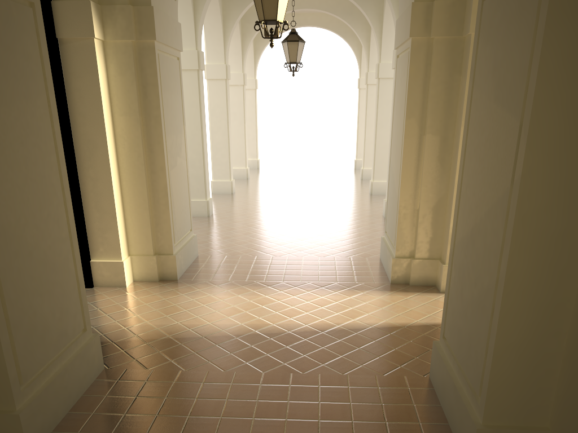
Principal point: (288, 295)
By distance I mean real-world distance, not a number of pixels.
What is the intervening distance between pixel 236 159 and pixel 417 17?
14.0 m

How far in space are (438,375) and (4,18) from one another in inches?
185

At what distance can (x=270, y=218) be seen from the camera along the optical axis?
12.9m

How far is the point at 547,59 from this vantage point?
9.30 feet

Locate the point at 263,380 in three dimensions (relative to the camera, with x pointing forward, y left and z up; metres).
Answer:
(5.15, 0.26, -0.89)

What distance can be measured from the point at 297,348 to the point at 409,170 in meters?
3.43

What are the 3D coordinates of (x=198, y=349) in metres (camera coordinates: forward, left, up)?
(5.83, 1.06, -0.64)

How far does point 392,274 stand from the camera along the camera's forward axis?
7.96 m

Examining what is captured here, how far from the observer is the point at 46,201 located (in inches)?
168

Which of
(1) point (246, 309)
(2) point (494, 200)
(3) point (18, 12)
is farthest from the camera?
(1) point (246, 309)

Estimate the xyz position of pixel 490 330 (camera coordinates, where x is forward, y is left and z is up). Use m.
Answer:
(3.60, -1.47, -0.26)

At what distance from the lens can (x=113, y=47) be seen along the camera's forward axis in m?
6.97

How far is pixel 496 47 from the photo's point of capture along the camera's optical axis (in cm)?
353

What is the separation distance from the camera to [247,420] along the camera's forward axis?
449cm

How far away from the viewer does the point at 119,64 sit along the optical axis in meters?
7.05

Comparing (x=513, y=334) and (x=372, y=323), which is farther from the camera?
(x=372, y=323)

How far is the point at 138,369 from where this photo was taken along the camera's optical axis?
17.6 feet

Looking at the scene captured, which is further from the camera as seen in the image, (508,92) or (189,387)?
(189,387)

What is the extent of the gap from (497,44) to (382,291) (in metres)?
4.49

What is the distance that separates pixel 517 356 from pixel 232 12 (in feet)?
48.7

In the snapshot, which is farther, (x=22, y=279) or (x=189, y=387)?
(x=189, y=387)

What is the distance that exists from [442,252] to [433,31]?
10.2 ft

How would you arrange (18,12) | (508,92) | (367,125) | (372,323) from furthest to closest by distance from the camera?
1. (367,125)
2. (372,323)
3. (18,12)
4. (508,92)
